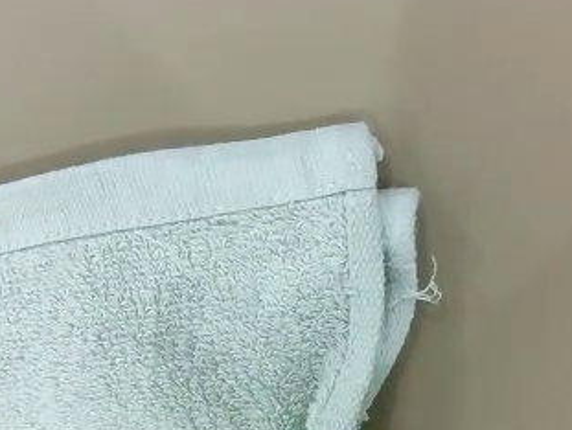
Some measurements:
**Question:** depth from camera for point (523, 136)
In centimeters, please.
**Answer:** It's about 13.6 cm away.

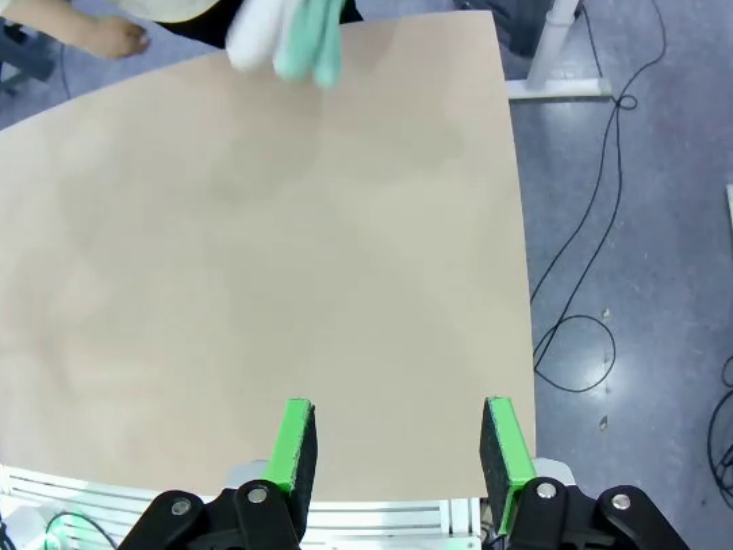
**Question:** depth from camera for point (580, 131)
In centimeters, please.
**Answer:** It's about 134.5 cm away.

